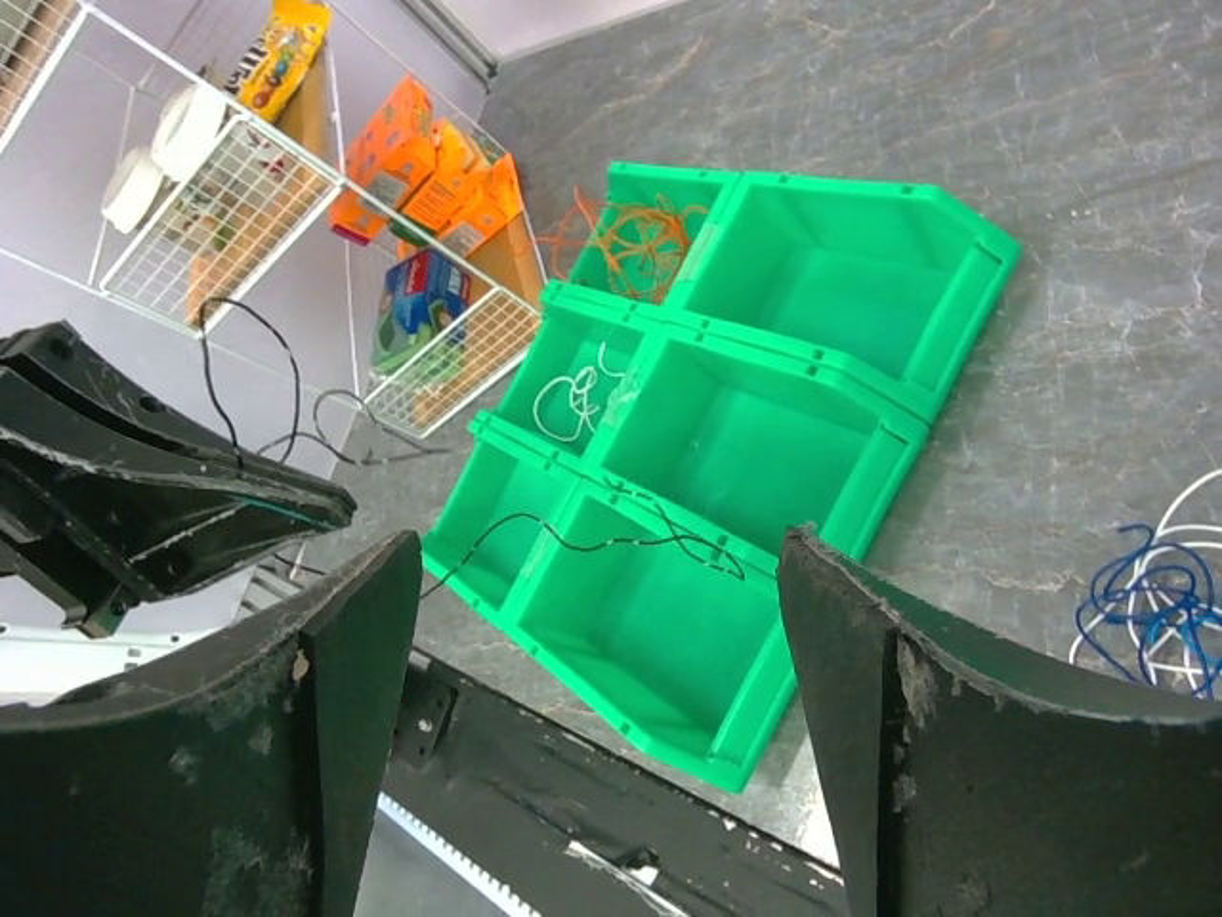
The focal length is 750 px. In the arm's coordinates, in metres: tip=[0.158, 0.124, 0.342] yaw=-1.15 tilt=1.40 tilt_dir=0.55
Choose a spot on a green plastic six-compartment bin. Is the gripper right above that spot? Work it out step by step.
Green plastic six-compartment bin: pixel (757, 415)
Going straight down, the gripper lands at: (984, 719)
Error right in the picture ≈ -0.104 m
Error up in the picture ≈ 0.218 m
Picture right, in the arm's axes = (cos(yaw), sin(yaw)) = (cos(-1.15), sin(-1.15)) = (0.408, -0.913)
Picture up, in the arm's axes = (-sin(yaw), cos(yaw)) = (0.913, 0.408)
Move = error right · picture right + error up · picture up = -0.104 · (0.408, -0.913) + 0.218 · (0.913, 0.408) = (0.157, 0.184) m
Target = tip + move = (0.158, 0.124) + (0.157, 0.184) = (0.315, 0.308) m
Distance to move = √(0.157² + 0.184²) = 0.242 m
Lined up (within 0.02 m)? 0.242 ≥ 0.02, so no
